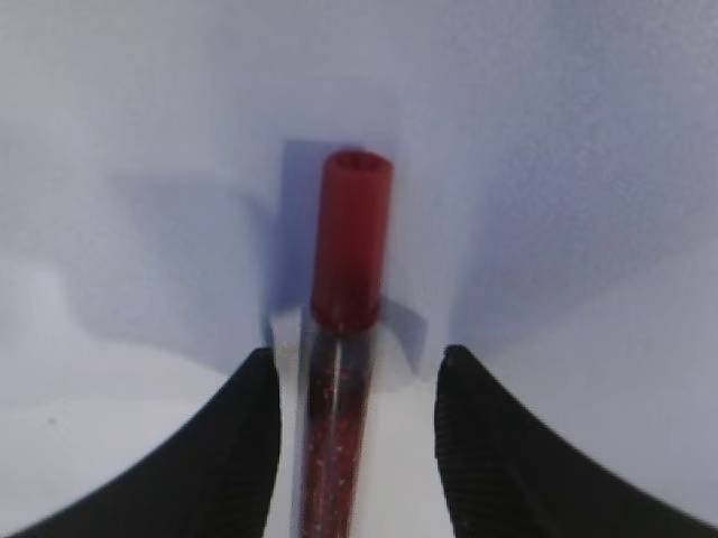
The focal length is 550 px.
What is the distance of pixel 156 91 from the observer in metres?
0.094

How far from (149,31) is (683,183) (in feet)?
0.336

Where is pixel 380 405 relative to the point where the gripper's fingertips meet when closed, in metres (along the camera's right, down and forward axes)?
(0.006, 0.013, 0.013)

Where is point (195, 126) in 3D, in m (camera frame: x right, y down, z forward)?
(-0.029, -0.021, 0.097)

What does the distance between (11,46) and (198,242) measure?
0.145ft

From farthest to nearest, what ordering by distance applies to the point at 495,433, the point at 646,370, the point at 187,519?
the point at 646,370 → the point at 495,433 → the point at 187,519

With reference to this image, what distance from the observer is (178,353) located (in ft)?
0.399

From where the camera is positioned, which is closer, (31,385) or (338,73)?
(338,73)

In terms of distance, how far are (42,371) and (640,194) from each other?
0.131 meters

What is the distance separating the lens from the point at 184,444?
0.264 ft

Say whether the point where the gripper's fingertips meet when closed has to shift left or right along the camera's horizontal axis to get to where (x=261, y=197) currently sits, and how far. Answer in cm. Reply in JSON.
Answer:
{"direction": "left", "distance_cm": 1.8}

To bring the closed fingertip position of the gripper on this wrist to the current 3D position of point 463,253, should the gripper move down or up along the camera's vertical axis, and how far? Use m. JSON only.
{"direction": "up", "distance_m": 0.024}

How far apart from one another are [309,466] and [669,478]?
0.104 meters

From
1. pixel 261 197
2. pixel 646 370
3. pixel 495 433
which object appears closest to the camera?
pixel 495 433

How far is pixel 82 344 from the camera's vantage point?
0.389ft

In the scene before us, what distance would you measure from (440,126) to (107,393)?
9.4 centimetres

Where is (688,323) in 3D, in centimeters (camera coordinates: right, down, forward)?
(7.5, 1.8, 12.8)

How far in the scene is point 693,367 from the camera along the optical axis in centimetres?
13.5

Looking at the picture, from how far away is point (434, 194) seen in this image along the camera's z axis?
0.107 m

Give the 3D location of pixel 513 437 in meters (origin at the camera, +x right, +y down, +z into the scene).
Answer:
(0.022, 0.028, 0.082)

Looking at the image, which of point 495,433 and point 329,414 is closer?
point 495,433

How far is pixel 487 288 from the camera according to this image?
0.119m

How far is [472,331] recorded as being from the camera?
125 millimetres

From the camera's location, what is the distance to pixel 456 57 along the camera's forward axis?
0.095 metres

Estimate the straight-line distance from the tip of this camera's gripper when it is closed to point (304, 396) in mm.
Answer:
16

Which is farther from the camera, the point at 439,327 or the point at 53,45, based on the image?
the point at 439,327

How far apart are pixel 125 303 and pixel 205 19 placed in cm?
5.9
